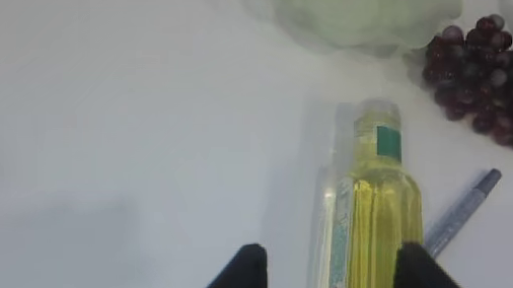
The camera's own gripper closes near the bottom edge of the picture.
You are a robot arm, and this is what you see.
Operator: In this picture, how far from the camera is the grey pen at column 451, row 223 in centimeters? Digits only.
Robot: 43.3
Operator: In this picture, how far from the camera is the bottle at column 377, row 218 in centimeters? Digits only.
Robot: 35.7
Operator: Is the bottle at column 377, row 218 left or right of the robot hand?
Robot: right
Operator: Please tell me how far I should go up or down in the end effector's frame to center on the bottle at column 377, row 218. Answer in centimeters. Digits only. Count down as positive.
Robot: 10.3
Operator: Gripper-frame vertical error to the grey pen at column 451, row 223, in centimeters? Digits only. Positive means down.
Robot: 14.5
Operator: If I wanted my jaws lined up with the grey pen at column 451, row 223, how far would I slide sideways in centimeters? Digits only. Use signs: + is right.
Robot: 10.8
